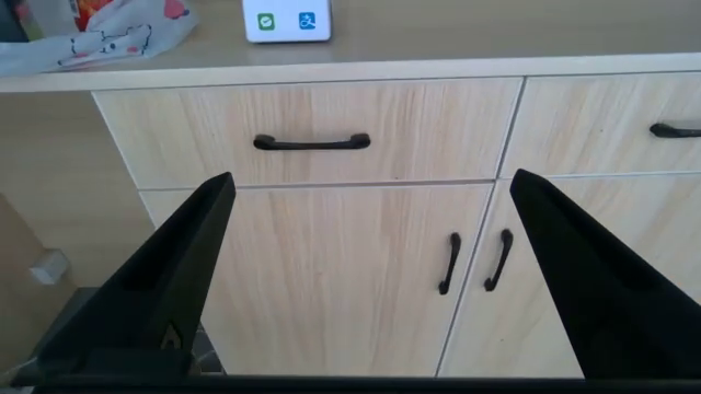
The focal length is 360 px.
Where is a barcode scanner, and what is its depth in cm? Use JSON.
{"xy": [287, 22], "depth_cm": 38.8}
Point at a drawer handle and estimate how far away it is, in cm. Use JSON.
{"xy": [311, 146], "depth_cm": 40.0}
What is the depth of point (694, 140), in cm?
44.6
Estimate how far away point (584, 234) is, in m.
0.09
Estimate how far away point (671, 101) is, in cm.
40.2
